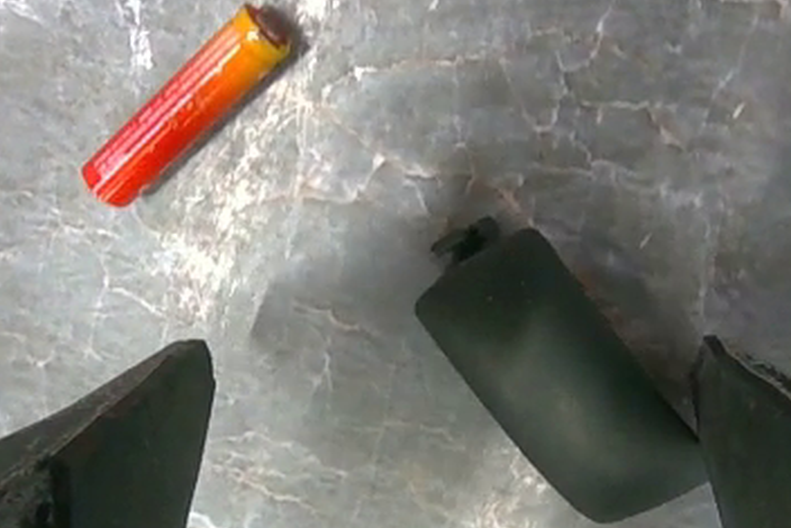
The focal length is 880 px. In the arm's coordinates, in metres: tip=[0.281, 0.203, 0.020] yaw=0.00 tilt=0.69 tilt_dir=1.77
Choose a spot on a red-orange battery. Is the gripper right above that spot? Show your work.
Red-orange battery: at (248, 48)
Where the gripper would land: (447, 360)
Error right in the image ≈ -0.032 m
Error up in the image ≈ 0.052 m
Image right, in the arm's axes = (cos(yaw), sin(yaw)) = (cos(0.00), sin(0.00)) = (1.000, 0.000)
Image up, in the arm's axes = (-sin(yaw), cos(yaw)) = (0.000, 1.000)
Move = error right × image right + error up × image up = -0.032 × (1.000, 0.000) + 0.052 × (0.000, 1.000) = (-0.032, 0.052) m
Goal = tip + move = (0.281, 0.203) + (-0.032, 0.052) = (0.249, 0.255) m
Distance to move = √((-0.032)² + 0.052²) = 0.061 m
Lined up (within 0.02 m)? 0.061 ≥ 0.02, so no
